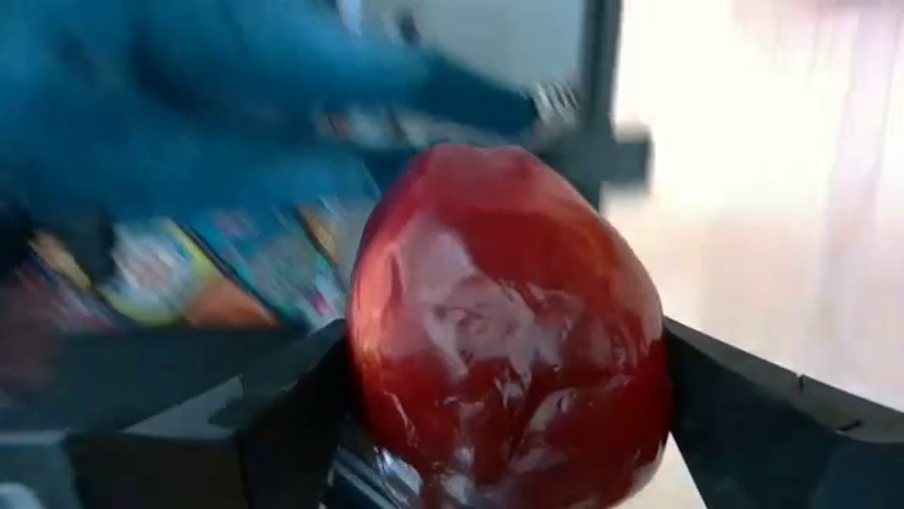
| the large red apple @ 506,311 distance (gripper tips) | 0.03 metres |
